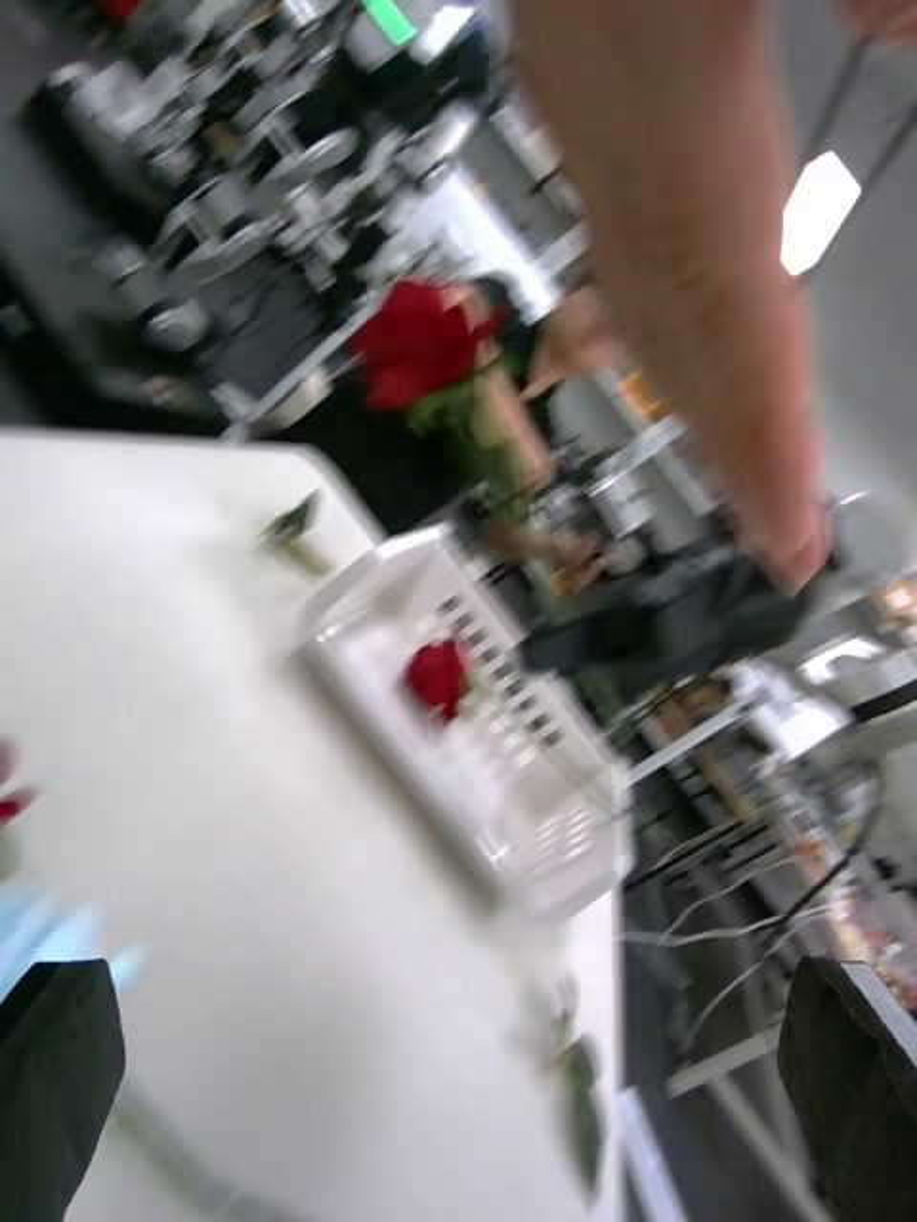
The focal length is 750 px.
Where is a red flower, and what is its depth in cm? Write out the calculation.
Pixel: (440, 676)
Endpoints: (417, 652), (462, 696)
Span in pixels = √((462 − 417)² + (696 − 652)²) = 63 px
Actual span ≈ 6.4 cm
Distance from the camera = focal length × actual span / span in pixels = 750 × 6.4 / 63 = 76.2 cm
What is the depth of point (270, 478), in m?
0.88
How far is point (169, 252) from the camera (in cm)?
216.5
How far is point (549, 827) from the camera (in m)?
0.85
